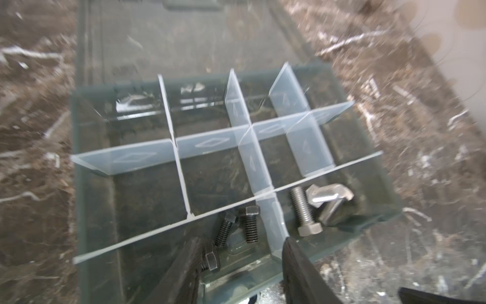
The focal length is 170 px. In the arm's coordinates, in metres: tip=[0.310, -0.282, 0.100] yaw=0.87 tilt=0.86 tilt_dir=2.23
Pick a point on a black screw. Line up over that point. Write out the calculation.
Black screw: at (230, 217)
Spot straight below the gripper: (219, 238)
Offset right in the image ≈ 0.009 m
Offset up in the image ≈ 0.018 m
Image right, in the arm's axes = (cos(yaw), sin(yaw)) = (cos(0.87), sin(0.87)) = (0.645, 0.764)
Image up, in the arm's axes = (-sin(yaw), cos(yaw)) = (-0.764, 0.645)
Move = offset right × image right + offset up × image up = 0.009 × (0.645, 0.764) + 0.018 × (-0.764, 0.645) = (-0.008, 0.018) m
Target = tip + move = (0.310, -0.282) + (-0.008, 0.018) = (0.302, -0.264) m
Length of the move = √((-0.008)² + 0.018²) = 0.01970 m
Lined up before the move (within 0.02 m)? 0.01970 < 0.02, so yes
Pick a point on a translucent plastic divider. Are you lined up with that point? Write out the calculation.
Translucent plastic divider: at (119, 159)
Spot straight below the gripper: (219, 238)
Offset right in the image ≈ -0.095 m
Offset up in the image ≈ 0.063 m
Image right, in the arm's axes = (cos(yaw), sin(yaw)) = (cos(0.87), sin(0.87)) = (0.645, 0.764)
Image up, in the arm's axes = (-sin(yaw), cos(yaw)) = (-0.764, 0.645)
Move = offset right × image right + offset up × image up = -0.095 × (0.645, 0.764) + 0.063 × (-0.764, 0.645) = (-0.109, -0.032) m
Target = tip + move = (0.310, -0.282) + (-0.109, -0.032) = (0.201, -0.314) m
Length of the move = √((-0.109)² + (-0.032)²) = 0.114 m
Lined up (within 0.02 m)? 0.114 ≥ 0.02, so no
